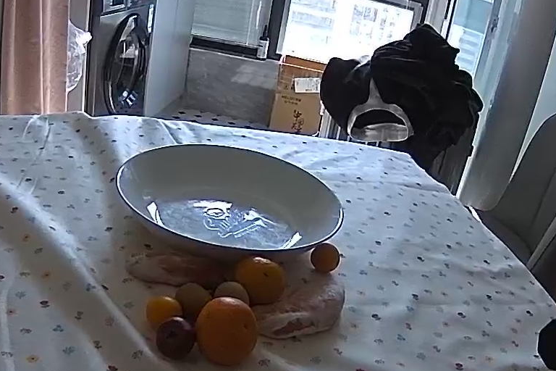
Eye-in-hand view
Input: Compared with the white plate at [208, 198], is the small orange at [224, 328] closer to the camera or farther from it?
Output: Closer.
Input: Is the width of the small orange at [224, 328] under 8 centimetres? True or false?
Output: True.
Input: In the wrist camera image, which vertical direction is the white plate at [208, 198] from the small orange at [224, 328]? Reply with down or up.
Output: Up.
